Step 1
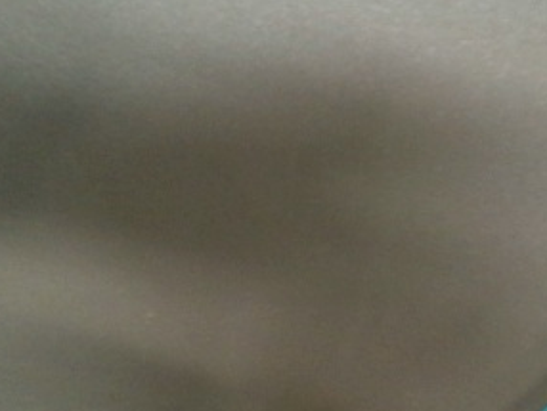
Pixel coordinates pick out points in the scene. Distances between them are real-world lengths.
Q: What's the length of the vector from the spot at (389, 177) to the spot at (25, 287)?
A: 7.2 cm
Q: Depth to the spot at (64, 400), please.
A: 15.1 cm
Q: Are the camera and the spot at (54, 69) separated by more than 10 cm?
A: yes
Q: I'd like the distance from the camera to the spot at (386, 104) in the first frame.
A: 13.5 cm
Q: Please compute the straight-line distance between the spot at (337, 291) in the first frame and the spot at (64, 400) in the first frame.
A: 5.9 cm
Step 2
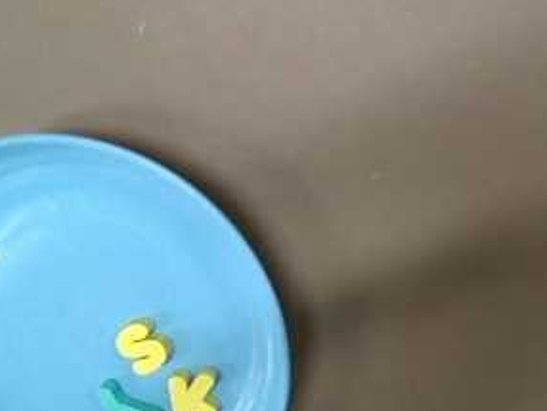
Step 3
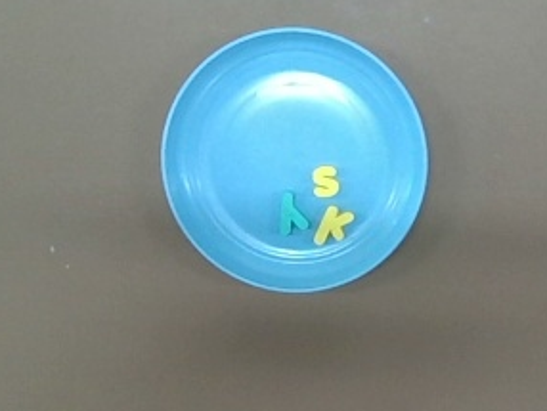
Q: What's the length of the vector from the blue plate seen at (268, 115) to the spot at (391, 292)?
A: 16.9 cm
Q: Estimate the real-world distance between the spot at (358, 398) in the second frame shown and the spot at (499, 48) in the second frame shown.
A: 16.8 cm
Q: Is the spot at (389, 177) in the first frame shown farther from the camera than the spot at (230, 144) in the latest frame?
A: no
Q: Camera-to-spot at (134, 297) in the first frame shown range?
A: 14.5 cm
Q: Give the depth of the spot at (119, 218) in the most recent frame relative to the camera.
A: 59.8 cm
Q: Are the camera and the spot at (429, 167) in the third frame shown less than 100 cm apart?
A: yes
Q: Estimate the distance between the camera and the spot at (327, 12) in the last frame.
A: 55.5 cm
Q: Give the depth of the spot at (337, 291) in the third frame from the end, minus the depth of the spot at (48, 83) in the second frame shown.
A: -18.9 cm
